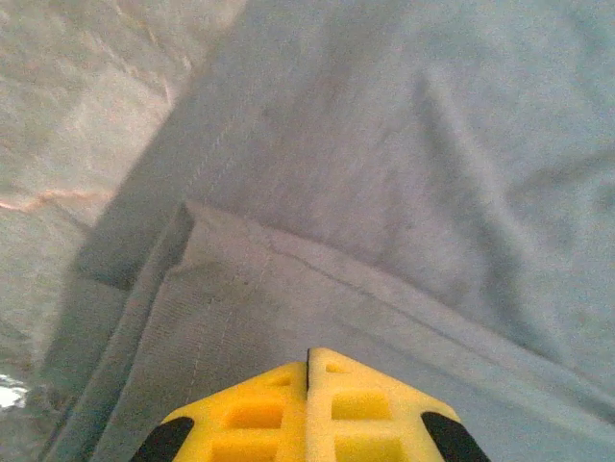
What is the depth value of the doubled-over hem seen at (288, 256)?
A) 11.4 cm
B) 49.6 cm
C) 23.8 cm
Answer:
A
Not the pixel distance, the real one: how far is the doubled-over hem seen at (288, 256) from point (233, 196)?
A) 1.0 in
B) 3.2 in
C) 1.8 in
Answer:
A
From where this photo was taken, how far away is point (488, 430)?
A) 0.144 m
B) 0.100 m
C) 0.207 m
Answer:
A
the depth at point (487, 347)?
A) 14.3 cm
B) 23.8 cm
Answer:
A
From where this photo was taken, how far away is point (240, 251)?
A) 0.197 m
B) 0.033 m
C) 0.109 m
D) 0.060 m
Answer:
C
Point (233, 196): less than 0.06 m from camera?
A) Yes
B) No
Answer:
B
